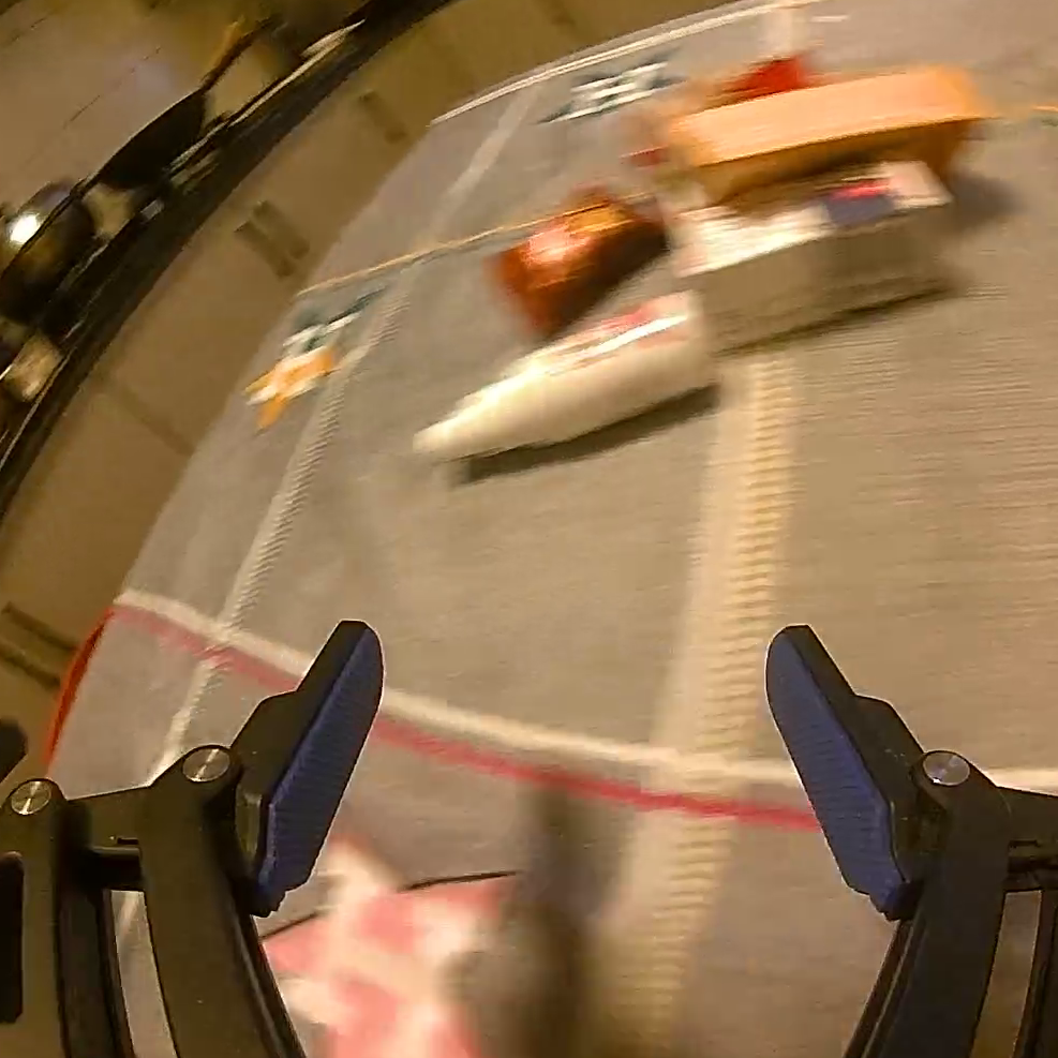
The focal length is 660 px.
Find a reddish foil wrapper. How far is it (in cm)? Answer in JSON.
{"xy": [574, 255], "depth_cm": 24.2}
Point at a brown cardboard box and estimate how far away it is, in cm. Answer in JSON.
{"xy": [819, 131], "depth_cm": 16.6}
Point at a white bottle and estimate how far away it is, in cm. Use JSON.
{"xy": [574, 387], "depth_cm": 19.5}
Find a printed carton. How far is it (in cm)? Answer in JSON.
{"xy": [808, 255], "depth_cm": 17.3}
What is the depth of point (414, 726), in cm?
17.7
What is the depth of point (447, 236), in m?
0.369
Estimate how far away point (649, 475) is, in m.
0.193
